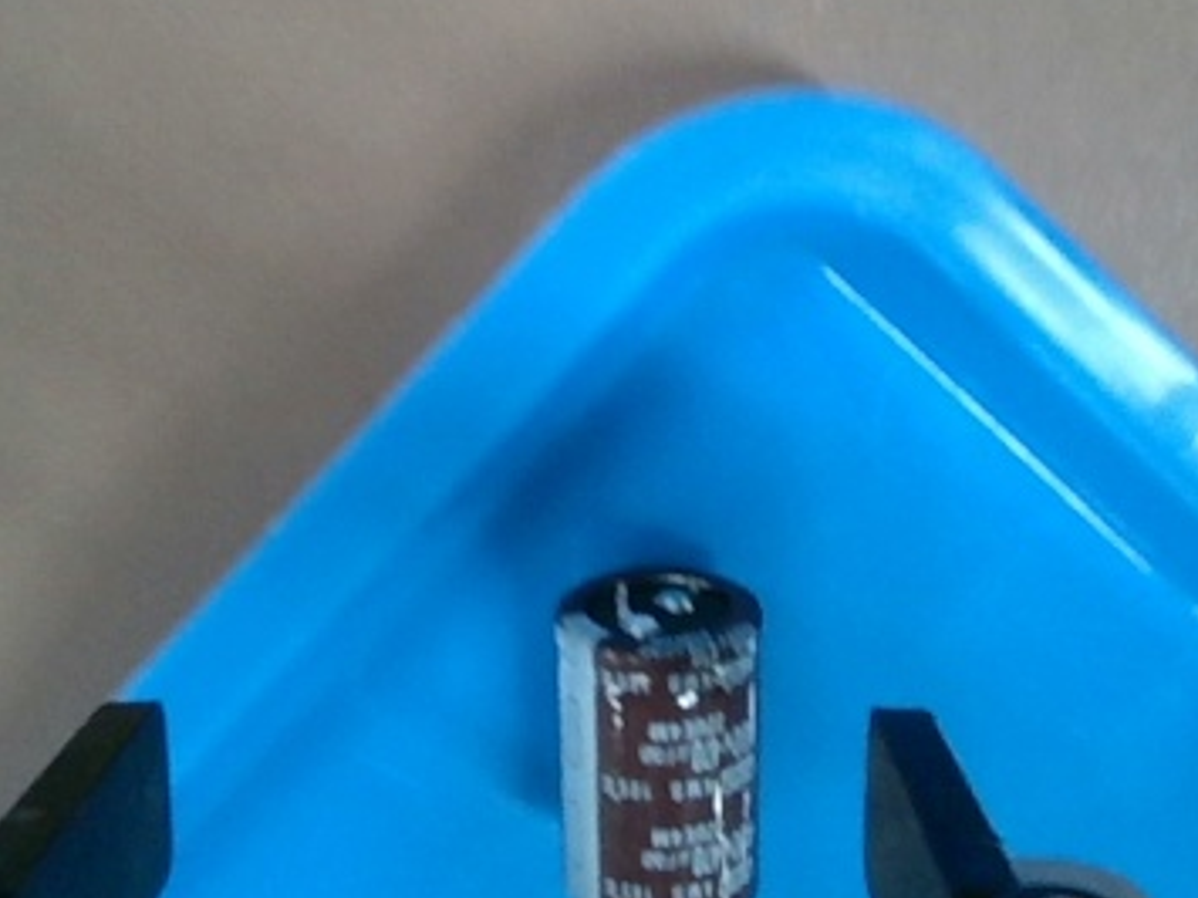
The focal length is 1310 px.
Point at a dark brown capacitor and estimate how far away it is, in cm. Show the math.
Pixel: (666, 754)
Opposite edges: (561, 756), (757, 756)
Apparent span = 757 - 561 = 196 px
Physical span ~ 2.7 cm
Depth = focal length * physical span / apparent span = 1310 * 2.7 / 196 = 18.0 cm
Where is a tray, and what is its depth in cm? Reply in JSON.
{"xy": [993, 281], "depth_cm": 16.4}
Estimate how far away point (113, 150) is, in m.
0.20
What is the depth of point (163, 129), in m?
0.19
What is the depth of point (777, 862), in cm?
21.3
